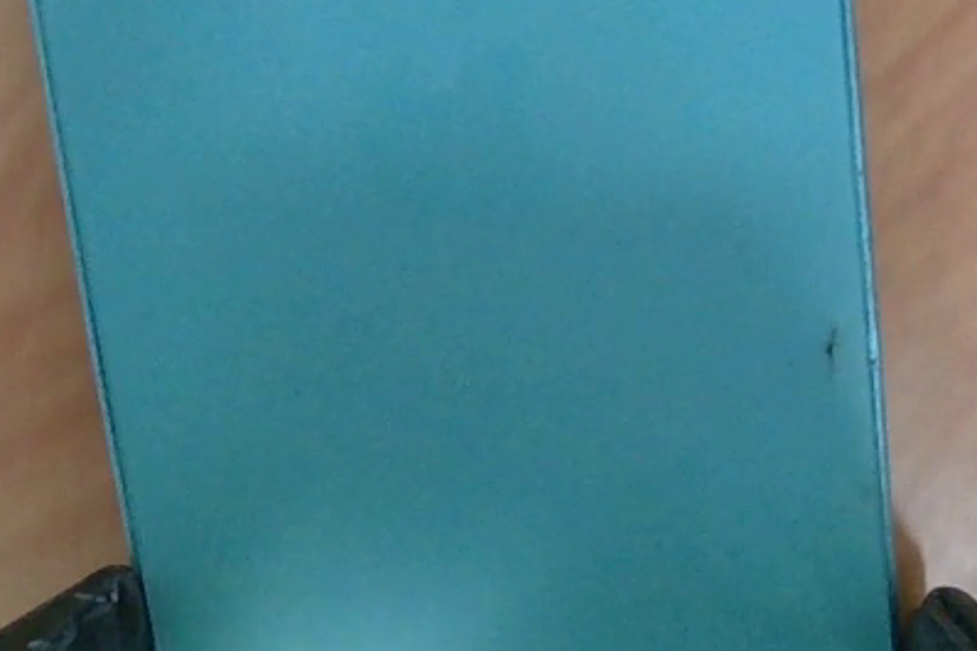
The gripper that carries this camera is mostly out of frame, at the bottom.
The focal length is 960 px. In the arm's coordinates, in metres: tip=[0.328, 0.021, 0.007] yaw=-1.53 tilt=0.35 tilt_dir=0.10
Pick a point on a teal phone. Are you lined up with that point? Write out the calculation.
Teal phone: pixel (445, 13)
Where the gripper would land: (532, 620)
Offset right in the picture ~ -0.006 m
Offset up in the picture ~ 0.057 m
Picture right, in the arm's axes = (cos(yaw), sin(yaw)) = (cos(-1.53), sin(-1.53)) = (0.041, -0.999)
Picture up, in the arm's axes = (-sin(yaw), cos(yaw)) = (0.999, 0.041)
Move = offset right * picture right + offset up * picture up = -0.006 * (0.041, -0.999) + 0.057 * (0.999, 0.041) = (0.057, 0.008) m
New position = tip + move = (0.328, 0.021) + (0.057, 0.008) = (0.385, 0.029) m
Length of the move = sqrt(0.057**2 + 0.008**2) = 0.058 m
Lined up (within 0.02 m)? 0.058 >= 0.02, so no
